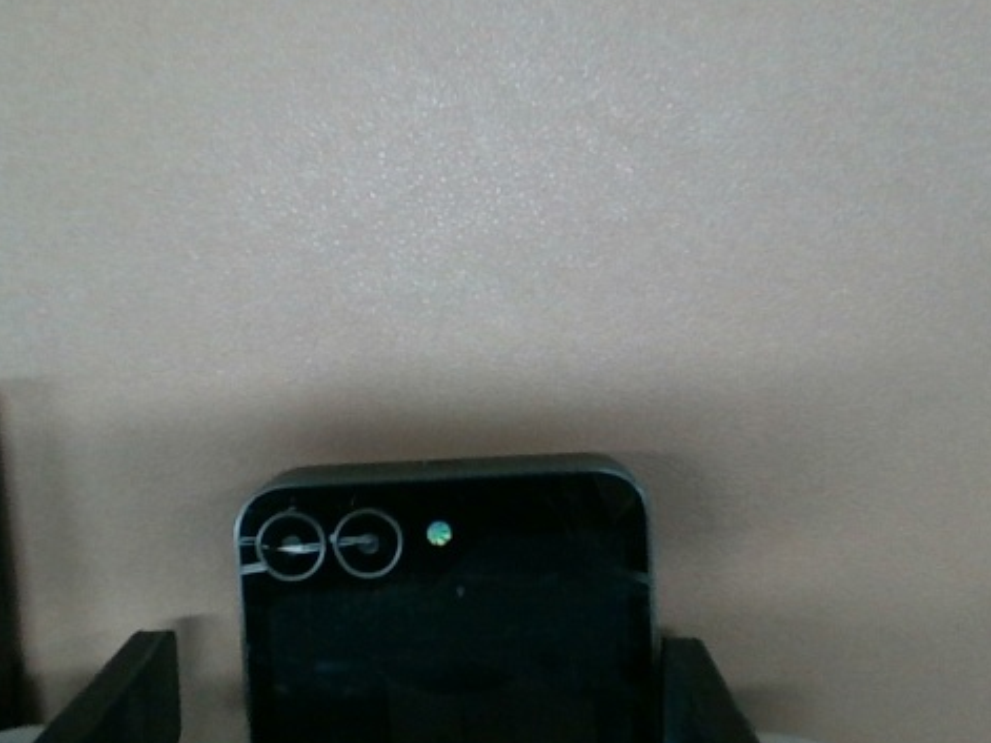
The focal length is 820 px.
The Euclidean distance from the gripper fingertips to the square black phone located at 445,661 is 0.03 metres.
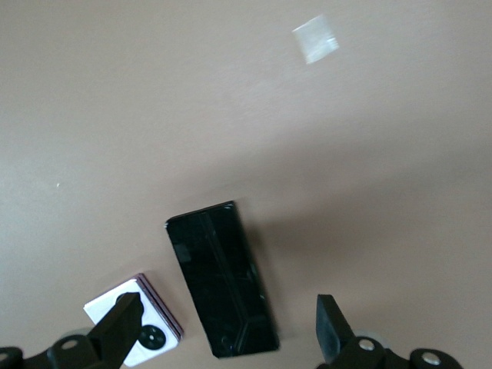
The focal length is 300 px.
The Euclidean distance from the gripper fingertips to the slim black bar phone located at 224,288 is 0.13 metres.
